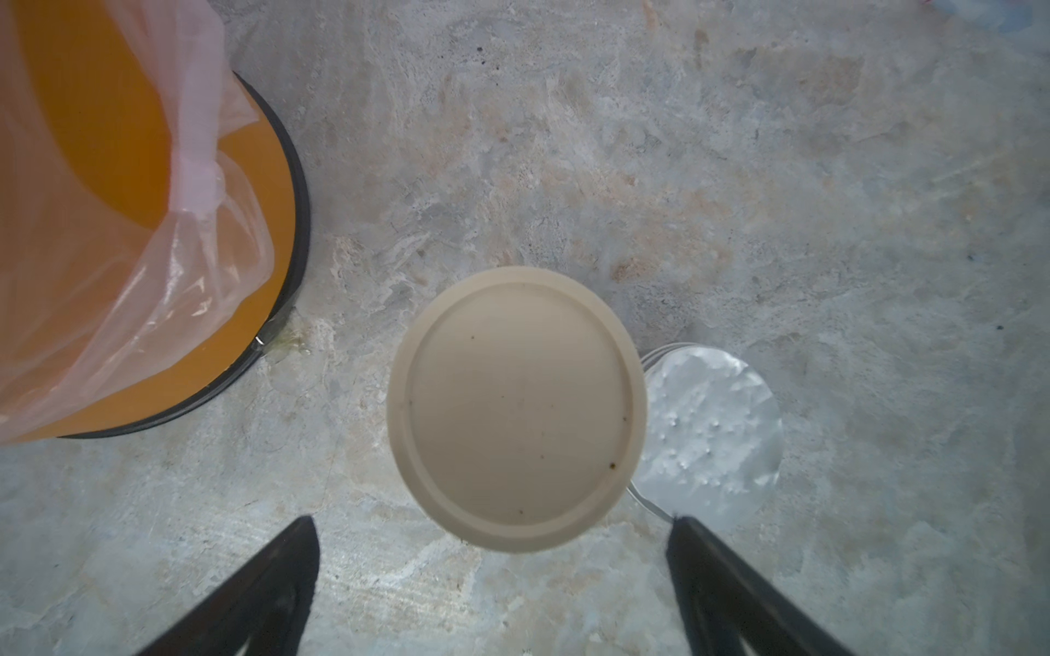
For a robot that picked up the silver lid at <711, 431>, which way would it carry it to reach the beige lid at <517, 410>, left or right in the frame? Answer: left
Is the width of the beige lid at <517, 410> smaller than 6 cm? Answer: No.
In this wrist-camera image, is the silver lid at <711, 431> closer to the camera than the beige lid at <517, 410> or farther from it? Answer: farther
